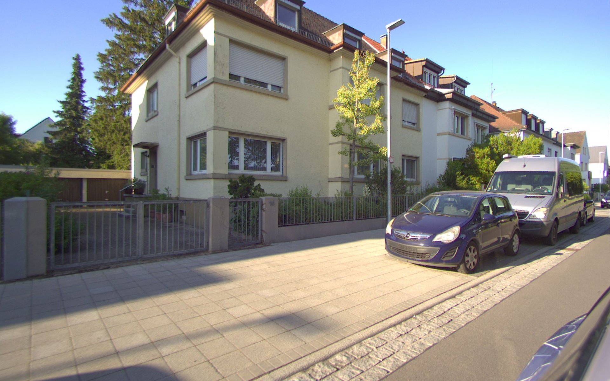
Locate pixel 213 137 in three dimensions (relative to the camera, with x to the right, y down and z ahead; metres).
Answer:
(-2.83, -1.53, 10.20)

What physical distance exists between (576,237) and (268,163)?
10488 millimetres

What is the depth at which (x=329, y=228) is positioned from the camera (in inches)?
368

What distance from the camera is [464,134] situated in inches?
818

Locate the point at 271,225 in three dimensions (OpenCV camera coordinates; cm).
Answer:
(-75, 93, 796)

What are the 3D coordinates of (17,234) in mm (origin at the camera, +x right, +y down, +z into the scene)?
(-4380, 708, 4876)

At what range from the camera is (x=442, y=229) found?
5703 millimetres

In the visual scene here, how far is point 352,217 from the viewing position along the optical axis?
1054cm

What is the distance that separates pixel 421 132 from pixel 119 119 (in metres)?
25.1

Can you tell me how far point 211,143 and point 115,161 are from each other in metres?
23.5

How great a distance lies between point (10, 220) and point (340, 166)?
1046 cm

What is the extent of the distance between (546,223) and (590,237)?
3108mm

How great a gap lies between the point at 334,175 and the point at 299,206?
15.4 feet

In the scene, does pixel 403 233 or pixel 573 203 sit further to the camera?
pixel 573 203

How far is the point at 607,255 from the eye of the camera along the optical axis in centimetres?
731

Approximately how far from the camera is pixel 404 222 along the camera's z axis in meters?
6.22

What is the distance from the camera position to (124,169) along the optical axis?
27.1m

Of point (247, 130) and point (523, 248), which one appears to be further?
point (247, 130)

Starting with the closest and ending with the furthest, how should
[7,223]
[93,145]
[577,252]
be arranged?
[7,223] → [577,252] → [93,145]

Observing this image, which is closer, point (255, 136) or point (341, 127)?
point (255, 136)

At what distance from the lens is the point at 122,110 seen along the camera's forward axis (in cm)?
3301

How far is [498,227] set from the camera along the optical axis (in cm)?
664

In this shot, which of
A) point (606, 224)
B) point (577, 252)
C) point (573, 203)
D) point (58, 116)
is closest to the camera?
point (577, 252)
